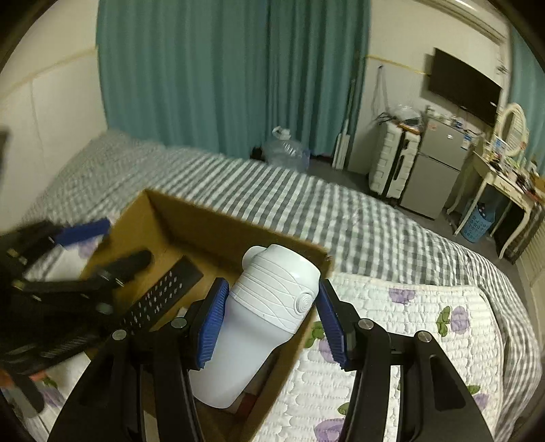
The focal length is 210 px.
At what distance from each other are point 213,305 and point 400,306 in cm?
25.0

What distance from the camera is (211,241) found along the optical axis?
0.806 feet

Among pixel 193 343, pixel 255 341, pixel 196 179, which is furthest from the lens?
pixel 196 179

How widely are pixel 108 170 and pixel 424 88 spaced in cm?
207.3

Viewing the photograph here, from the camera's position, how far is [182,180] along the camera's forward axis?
1.314ft

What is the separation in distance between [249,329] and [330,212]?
259mm

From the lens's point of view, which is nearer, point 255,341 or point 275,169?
point 255,341

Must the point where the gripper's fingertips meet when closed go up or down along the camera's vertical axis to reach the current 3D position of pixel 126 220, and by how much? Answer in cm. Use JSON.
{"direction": "up", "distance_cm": 4.6}

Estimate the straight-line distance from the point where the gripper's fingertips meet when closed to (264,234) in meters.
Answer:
0.065

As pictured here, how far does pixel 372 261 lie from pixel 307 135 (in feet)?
6.411

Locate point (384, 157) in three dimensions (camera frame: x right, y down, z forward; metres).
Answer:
(0.821, -0.519, 1.322)

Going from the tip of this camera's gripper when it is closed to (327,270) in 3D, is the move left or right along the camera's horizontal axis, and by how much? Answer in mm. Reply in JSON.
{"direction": "right", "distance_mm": 41}

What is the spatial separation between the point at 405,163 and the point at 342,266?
4.697 ft

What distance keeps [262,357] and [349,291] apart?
0.182 m

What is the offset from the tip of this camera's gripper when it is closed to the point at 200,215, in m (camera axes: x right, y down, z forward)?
(-0.074, -0.050, 0.075)

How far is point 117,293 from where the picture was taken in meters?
0.203

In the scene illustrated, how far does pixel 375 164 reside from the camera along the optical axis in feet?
4.788

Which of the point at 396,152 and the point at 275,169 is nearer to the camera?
the point at 275,169

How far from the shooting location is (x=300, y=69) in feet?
5.027

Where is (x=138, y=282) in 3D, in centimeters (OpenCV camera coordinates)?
(-18.4, 7.4, 23.9)

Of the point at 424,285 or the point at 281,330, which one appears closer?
the point at 281,330

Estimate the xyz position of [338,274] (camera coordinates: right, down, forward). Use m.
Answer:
(0.085, 0.060, 0.261)

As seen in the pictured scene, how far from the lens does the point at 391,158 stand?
50.94 inches

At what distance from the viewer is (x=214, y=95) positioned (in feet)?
3.949

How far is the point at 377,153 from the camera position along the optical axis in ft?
4.657

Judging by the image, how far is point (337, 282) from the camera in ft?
0.836

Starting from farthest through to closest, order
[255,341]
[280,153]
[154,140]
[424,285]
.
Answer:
[280,153] → [154,140] → [424,285] → [255,341]
